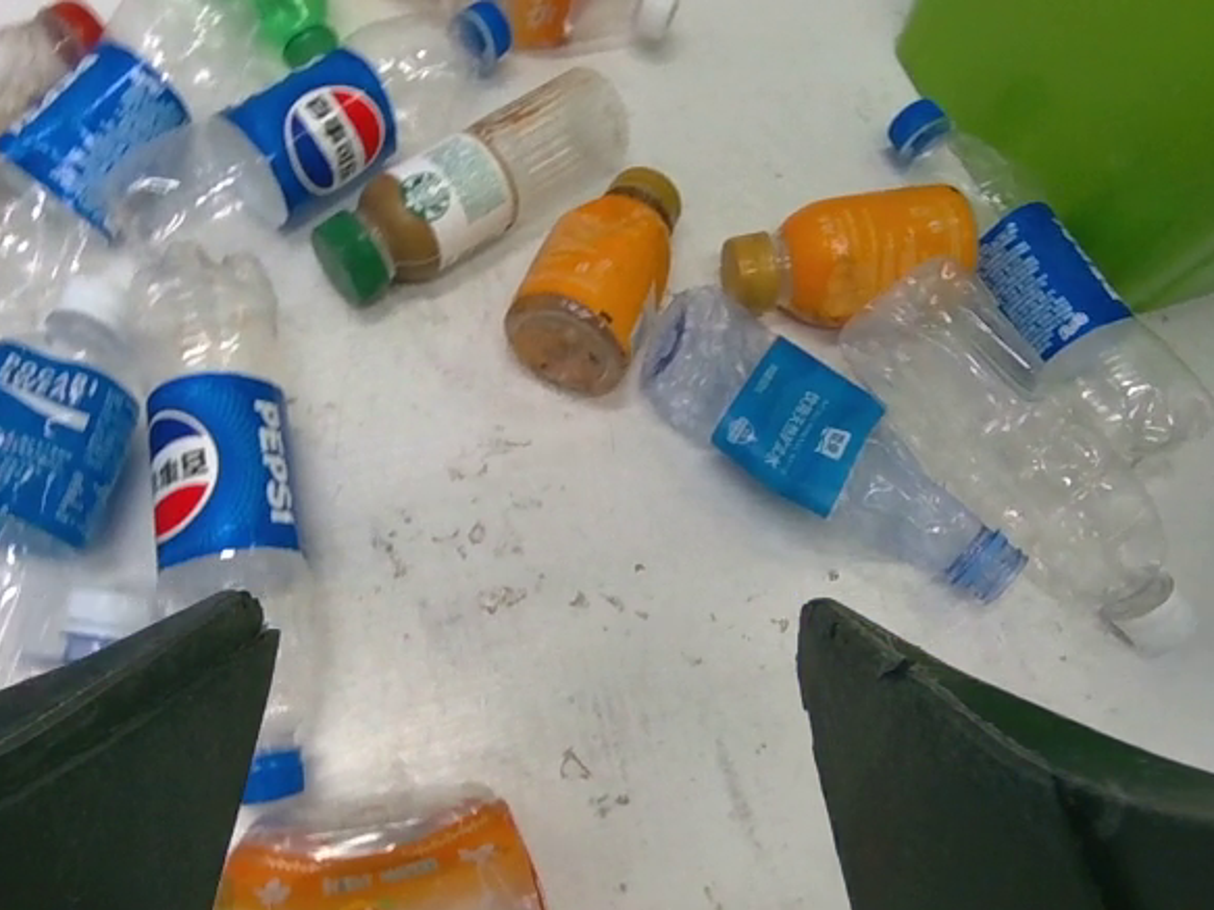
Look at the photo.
Input: Which side of the frame should the arm head for if it wants to avoid the blue label at (x=800, y=417): right or left?
Output: left
Input: Which way should the camera pan to push the blue label at (x=800, y=417) further from the centre of the view, right or left?
Output: left
